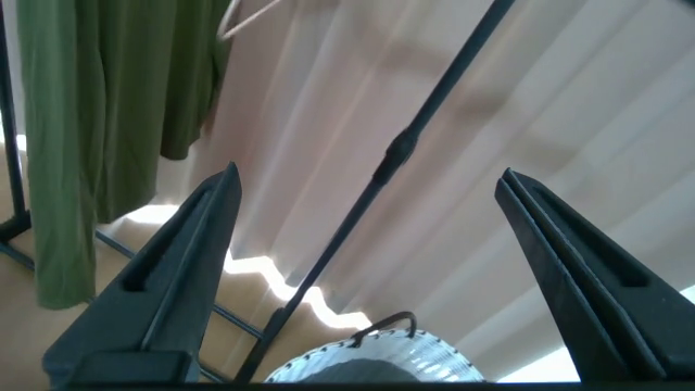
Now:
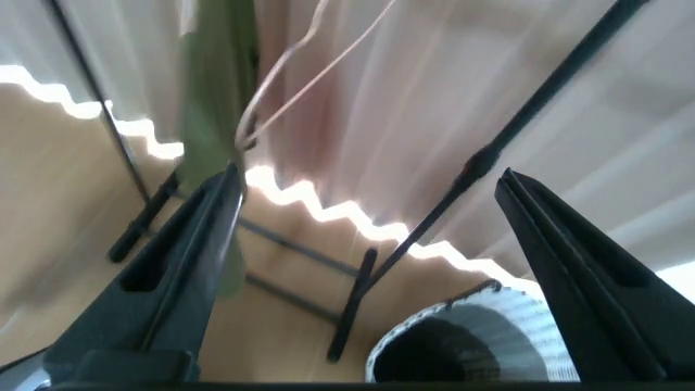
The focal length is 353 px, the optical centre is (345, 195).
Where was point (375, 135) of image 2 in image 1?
[301, 173]
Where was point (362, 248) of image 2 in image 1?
[270, 307]
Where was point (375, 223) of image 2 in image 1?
[287, 281]
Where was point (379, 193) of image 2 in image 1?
[298, 248]
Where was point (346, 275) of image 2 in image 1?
[247, 334]
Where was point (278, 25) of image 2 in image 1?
[219, 32]
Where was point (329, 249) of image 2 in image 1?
[231, 300]
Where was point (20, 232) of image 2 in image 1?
out of view
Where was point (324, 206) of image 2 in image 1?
[235, 257]
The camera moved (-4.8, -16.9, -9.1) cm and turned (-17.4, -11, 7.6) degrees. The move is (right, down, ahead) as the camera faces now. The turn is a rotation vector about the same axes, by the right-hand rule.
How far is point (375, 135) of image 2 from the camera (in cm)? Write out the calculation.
Match in image 1: (301, 173)
Lens distortion: small
Corrected for the turn = (301, 173) rotated by (17.4, 11, -7.6) degrees = (359, 62)
Shift in y = 62 - 135 = -73 px
Pixels from centre = 62 - 195 = -133 px
Depth = (focal length * move down - pixels from centre * move ahead) / shift = (353 * (-16.9) - (-133) * (-9.1)) / (-73) = (-5965.7 - 1210.3) / (-73) = -7176 / (-73) = 98.3 cm
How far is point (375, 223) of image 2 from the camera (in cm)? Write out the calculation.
Match in image 1: (287, 281)
Lens distortion: small
Corrected for the turn = (287, 281) rotated by (17.4, 11, -7.6) degrees = (361, 174)
Shift in y = 174 - 223 = -49 px
Pixels from centre = 174 - 195 = -21 px
Depth = (focal length * move down - pixels from centre * move ahead) / shift = (353 * (-16.9) - (-21) * (-9.1)) / (-49) = (-5965.7 - 191.1) / (-49) = -6156.8 / (-49) = 125.6 cm
